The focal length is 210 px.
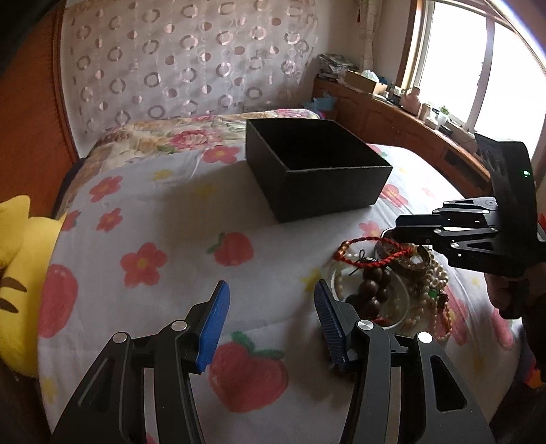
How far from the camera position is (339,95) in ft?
5.175

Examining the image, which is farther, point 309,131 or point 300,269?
point 309,131

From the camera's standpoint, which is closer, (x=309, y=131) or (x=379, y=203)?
(x=379, y=203)

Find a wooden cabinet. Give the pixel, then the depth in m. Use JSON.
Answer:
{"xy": [392, 115], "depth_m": 1.186}

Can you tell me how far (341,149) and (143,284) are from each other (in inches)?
10.90

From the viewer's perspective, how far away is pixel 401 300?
13.4 cm

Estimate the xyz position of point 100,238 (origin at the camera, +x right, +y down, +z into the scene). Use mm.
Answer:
(-173, 6, 158)

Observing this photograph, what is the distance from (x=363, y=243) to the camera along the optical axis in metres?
0.191

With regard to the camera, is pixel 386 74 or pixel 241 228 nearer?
pixel 241 228

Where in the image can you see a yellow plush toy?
(17, 259)

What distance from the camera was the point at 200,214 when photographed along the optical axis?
19.3 centimetres

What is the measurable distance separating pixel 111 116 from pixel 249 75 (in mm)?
1333

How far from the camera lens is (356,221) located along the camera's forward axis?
0.210 m

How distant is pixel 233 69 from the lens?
1447mm

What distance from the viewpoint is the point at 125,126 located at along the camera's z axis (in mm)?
889

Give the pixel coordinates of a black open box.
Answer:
(317, 167)

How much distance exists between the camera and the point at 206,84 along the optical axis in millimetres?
1466

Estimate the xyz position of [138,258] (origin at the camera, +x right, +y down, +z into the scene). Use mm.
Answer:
(-115, 22, 153)

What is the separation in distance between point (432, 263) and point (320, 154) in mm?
209

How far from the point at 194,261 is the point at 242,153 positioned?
17.9cm
